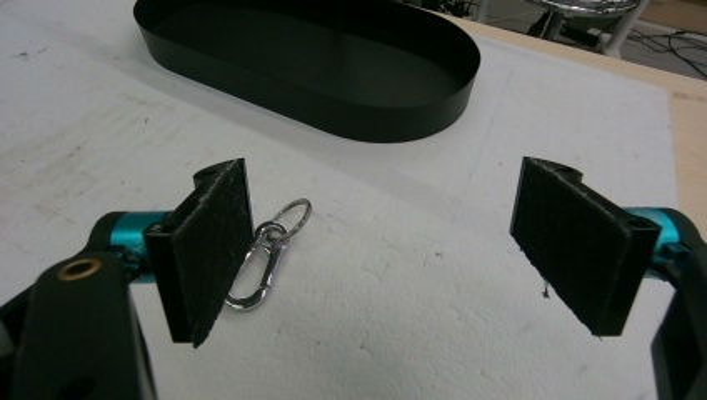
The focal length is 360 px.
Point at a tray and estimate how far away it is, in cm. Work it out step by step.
Location: (362, 65)
Edge pixels: (174, 70), (476, 70)
Apparent size = 476 - 174 = 302 px
Actual size ≈ 23.6 cm
Depth = focal length * actual size / apparent size = 360 * 23.6 / 302 = 28.1 cm
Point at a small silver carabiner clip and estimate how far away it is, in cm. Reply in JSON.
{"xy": [274, 235], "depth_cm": 19.4}
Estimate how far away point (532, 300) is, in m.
0.176
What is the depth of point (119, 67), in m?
0.293
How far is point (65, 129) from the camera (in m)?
0.242
